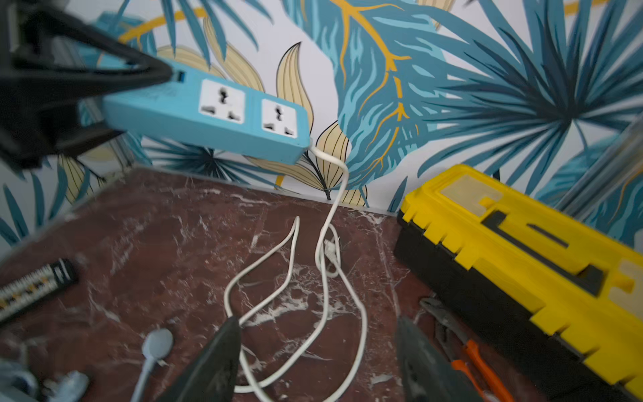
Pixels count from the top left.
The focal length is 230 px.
Question: How far forward along the approach axis does the blue power strip at (208, 115) sit relative to the gripper's fingertips? Roughly is fine.
Answer: about 5 in

Question: How far forward along the approach axis does the plug at (331, 249) sit relative to the gripper's fingertips? Roughly is fine.
Answer: about 13 in

Question: need to line up on the blue power strip at (208, 115), how much each way
Roughly is fine.
Answer: left by 3 in / up by 2 in

Question: Give the lateral move that would center the gripper on the plug at (331, 249). Roughly is fine.
Answer: right by 1 in

